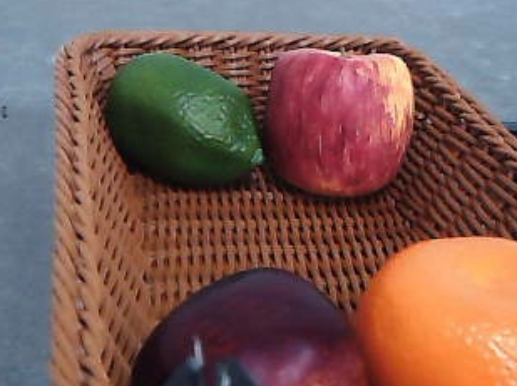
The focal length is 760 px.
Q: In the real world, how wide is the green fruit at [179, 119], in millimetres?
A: 57 millimetres
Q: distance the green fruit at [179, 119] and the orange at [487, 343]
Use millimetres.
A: 180 millimetres
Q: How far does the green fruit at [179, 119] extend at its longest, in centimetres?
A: 8.0 centimetres
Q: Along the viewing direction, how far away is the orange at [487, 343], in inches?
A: 8.5 inches
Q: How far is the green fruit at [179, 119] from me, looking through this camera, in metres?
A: 0.348 metres
